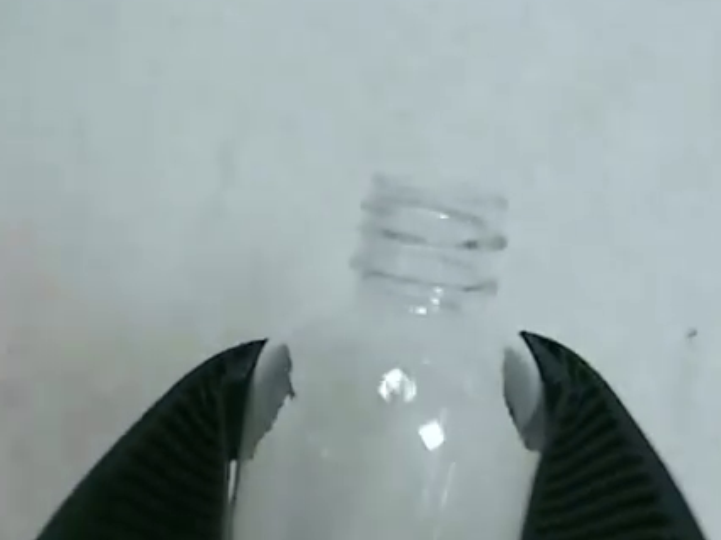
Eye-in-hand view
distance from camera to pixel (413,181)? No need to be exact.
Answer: 8 inches
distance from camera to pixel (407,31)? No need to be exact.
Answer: 8 inches
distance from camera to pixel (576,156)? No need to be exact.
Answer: 8 inches
